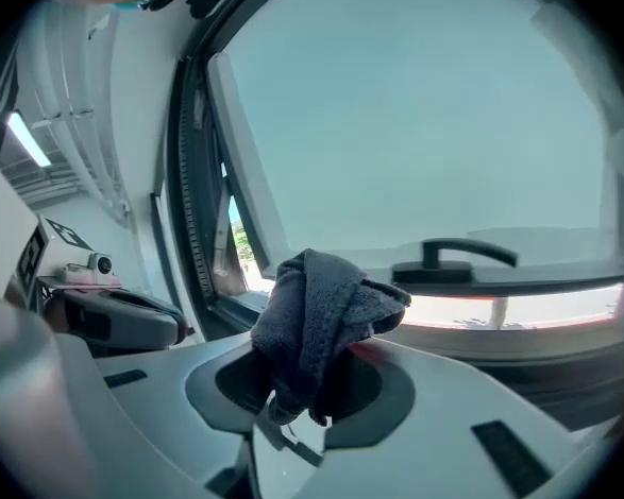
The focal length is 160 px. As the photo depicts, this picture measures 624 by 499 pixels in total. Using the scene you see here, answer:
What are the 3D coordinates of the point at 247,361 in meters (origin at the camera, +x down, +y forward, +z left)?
(0.054, 0.065, 0.031)

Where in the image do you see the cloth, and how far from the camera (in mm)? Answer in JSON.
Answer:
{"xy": [323, 305], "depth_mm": 78}

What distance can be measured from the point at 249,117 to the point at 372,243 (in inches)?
16.56

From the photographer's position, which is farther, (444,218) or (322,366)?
(444,218)

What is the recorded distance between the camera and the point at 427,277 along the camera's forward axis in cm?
20.2

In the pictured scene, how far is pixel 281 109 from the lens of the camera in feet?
0.903

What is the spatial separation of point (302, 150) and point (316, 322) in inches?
12.46

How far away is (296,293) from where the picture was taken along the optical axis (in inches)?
3.50

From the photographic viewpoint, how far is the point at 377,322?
0.236 ft

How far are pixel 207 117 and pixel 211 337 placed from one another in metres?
0.604

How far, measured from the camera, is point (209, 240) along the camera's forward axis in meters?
0.344

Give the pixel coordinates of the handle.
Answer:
[471, 246]

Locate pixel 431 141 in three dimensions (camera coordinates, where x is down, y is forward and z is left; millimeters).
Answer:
(-150, 171, -167)

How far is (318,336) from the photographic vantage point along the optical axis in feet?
0.232

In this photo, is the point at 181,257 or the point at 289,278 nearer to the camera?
the point at 289,278

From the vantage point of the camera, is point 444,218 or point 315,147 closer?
point 444,218

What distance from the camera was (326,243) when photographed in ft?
1.087

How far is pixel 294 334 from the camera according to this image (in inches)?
2.96

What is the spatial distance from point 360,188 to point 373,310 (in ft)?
0.764
